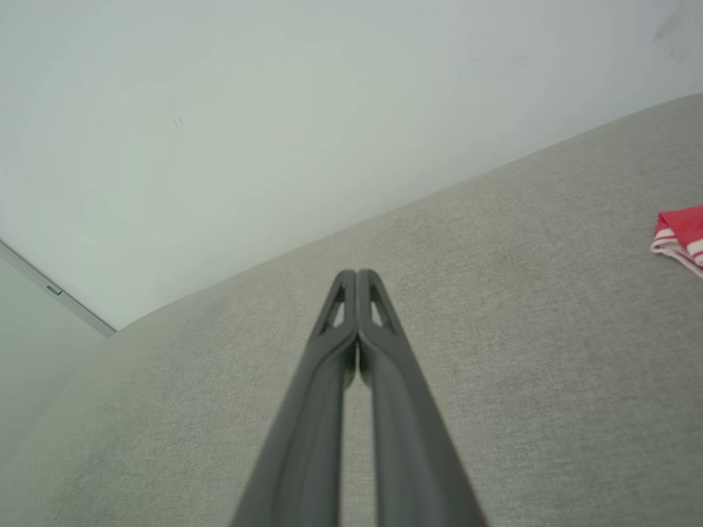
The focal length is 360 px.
The z-distance from the camera to the point at (343, 184) is 683 millimetres.
Of the point at (12, 137) and the point at (110, 389), the camera is farther from the point at (12, 137).
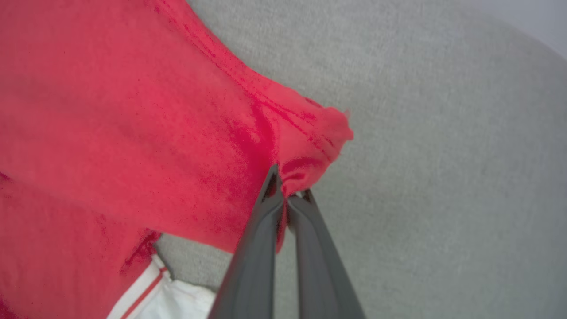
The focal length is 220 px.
The z-distance from the camera to the point at (406, 24) is 190 millimetres.
